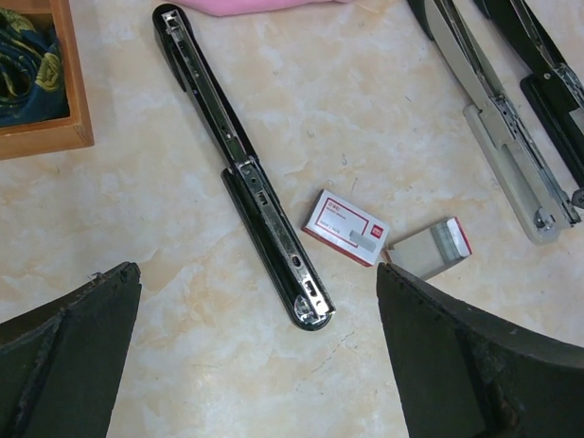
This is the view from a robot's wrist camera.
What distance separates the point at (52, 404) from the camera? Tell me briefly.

0.082 m, roughly.

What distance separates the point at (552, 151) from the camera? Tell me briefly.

0.433 m, roughly.

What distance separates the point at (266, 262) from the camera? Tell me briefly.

0.332 m, roughly.

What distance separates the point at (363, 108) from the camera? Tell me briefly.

0.383 m, roughly.

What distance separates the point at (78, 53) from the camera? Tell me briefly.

0.321 m, roughly.

